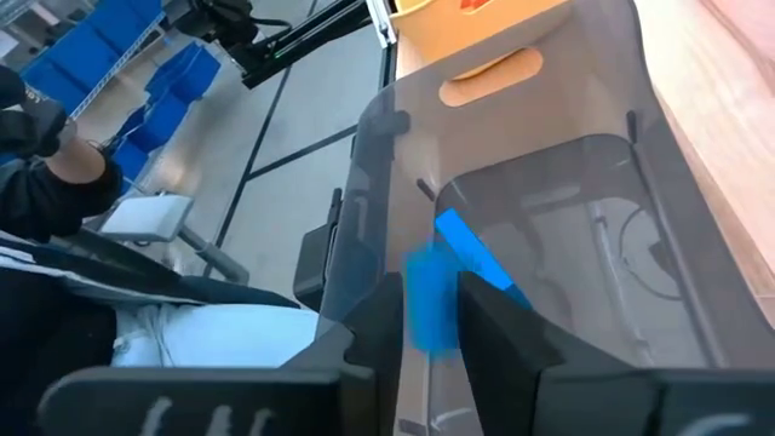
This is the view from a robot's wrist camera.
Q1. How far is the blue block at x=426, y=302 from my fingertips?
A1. 12 millimetres

